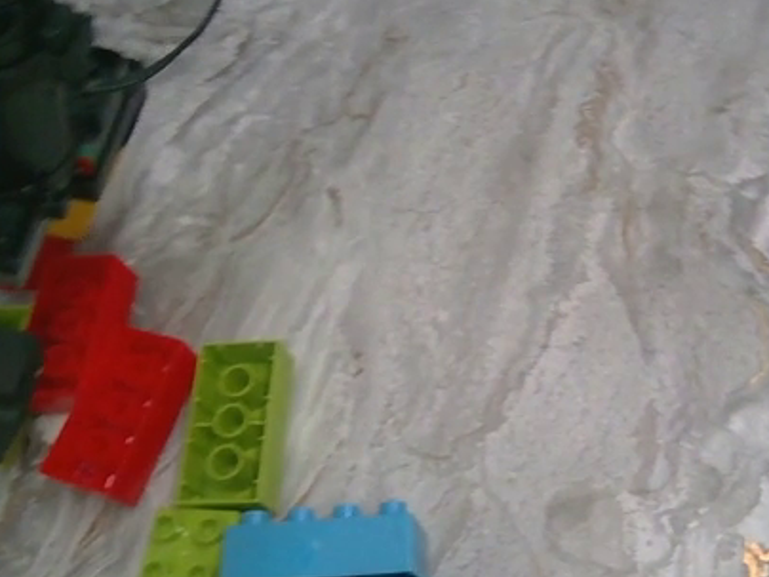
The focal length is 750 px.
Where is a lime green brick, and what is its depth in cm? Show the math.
Pixel: (244, 379)
Endpoints: (188, 421), (287, 430)
Apparent size = √((287 - 188)² + (430 - 421)²) = 99 px
True size ≈ 3.6 cm
Distance = focal length · true size / apparent size = 750 · 3.6 / 99 = 27.3 cm
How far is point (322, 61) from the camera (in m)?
0.382
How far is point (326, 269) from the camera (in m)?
0.326
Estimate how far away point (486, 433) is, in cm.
28.6
